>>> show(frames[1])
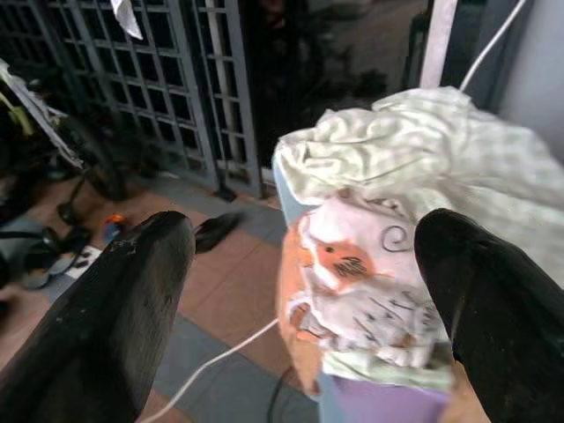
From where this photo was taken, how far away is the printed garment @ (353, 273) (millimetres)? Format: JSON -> {"estimate_mm": 291}
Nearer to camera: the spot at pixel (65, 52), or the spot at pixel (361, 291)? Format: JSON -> {"estimate": "spot at pixel (361, 291)"}
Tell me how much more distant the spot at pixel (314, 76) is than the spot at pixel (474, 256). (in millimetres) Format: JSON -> {"estimate_mm": 944}
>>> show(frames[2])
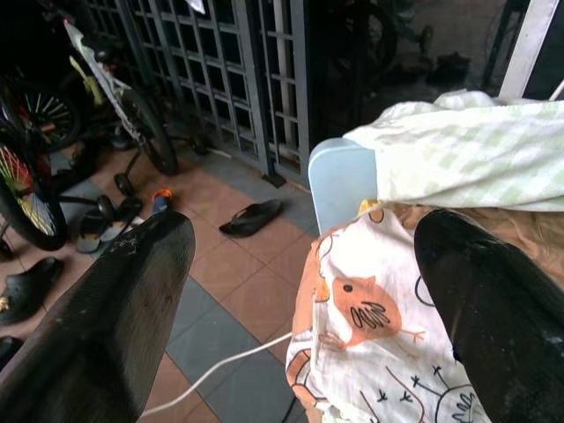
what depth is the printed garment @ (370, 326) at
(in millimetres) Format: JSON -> {"estimate_mm": 232}
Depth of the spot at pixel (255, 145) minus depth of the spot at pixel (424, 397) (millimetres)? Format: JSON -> {"estimate_mm": 974}
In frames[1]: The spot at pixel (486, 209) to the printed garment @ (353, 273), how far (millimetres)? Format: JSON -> {"estimate_mm": 130}
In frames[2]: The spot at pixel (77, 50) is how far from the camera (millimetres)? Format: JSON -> {"estimate_mm": 1260}
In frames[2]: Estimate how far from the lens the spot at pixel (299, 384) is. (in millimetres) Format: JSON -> {"estimate_mm": 240}
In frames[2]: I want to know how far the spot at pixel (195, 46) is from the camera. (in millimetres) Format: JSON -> {"estimate_mm": 1158}
